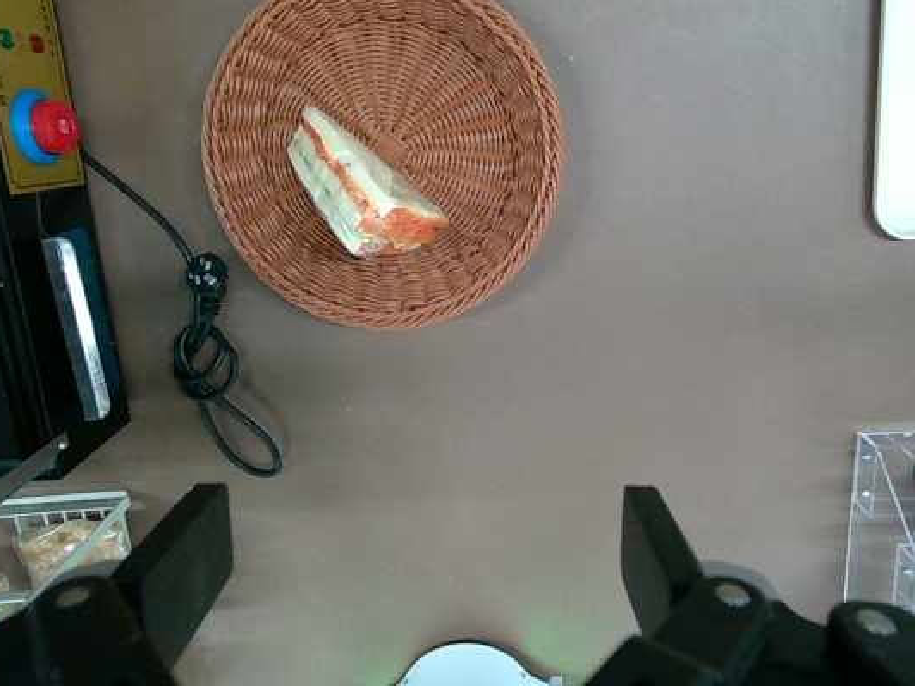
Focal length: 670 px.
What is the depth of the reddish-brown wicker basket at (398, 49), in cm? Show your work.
Actual size ≈ 28.8 cm
Opposite edges: (203, 144), (561, 144)
Apparent size = 561 − 203 = 358 px
Depth = focal length × actual size ÷ apparent size = 670 × 28.8 ÷ 358 = 53.9 cm
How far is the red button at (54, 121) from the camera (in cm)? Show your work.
Actual size ≈ 4.1 cm
Opposite edges: (54, 100), (54, 153)
Apparent size = 153 − 100 = 53 px
Depth = focal length × actual size ÷ apparent size = 670 × 4.1 ÷ 53 = 51.8 cm
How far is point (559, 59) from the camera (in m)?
0.57
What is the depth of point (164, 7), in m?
0.56
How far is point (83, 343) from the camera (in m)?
0.53
